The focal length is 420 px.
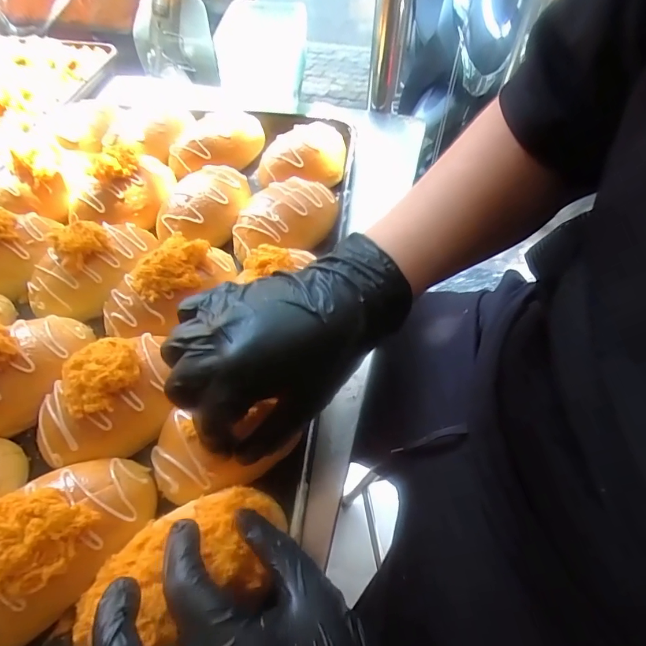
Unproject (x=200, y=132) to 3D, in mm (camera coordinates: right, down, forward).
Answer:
(-159, -249, 554)

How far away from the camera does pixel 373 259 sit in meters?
0.240

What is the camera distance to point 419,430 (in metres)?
0.382

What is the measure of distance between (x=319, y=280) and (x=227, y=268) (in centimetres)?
18.6

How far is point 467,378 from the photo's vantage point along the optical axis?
36.8cm

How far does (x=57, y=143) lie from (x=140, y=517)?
0.437 metres

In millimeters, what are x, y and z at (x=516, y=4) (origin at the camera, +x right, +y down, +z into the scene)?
(738, -1210, 1615)

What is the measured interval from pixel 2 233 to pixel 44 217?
2.33 inches

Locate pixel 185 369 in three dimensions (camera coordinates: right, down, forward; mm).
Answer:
(-72, 24, 223)

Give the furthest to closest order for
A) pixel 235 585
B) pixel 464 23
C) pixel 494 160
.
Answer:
pixel 464 23, pixel 494 160, pixel 235 585

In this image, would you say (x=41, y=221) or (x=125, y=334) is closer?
(x=125, y=334)

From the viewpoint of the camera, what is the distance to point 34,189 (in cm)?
44.7

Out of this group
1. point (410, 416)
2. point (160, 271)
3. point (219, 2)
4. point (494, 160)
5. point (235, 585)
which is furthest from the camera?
point (219, 2)

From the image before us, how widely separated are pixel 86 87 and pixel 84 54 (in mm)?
104

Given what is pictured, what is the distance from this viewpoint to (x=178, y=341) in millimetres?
233

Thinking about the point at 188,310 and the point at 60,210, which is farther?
the point at 60,210

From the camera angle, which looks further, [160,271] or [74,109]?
[74,109]

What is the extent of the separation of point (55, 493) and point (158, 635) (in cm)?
10.4

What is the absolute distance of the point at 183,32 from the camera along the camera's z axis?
2.051 metres

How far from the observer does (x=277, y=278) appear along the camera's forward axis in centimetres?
25.4

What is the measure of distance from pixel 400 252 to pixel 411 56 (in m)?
1.689

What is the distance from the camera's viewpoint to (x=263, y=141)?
0.556 metres

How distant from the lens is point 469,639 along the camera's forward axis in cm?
28.5
